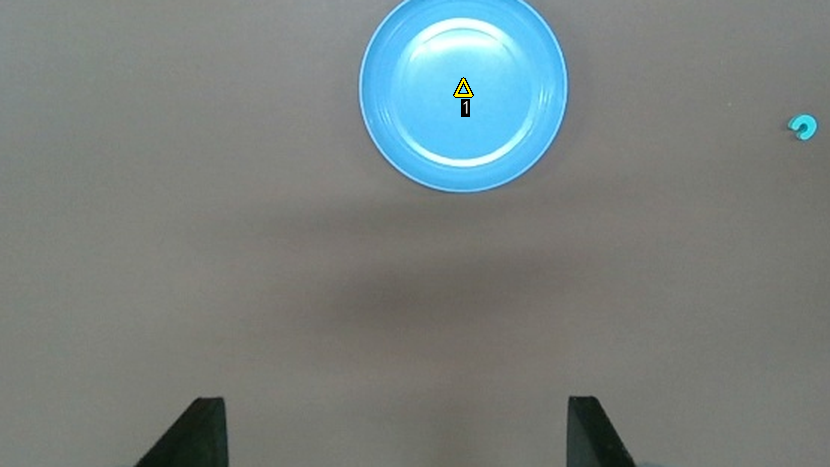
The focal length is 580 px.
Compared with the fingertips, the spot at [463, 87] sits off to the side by 1.4in right.
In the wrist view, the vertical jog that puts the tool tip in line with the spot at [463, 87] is 5.0in up.
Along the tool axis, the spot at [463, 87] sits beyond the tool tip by 16.5in.
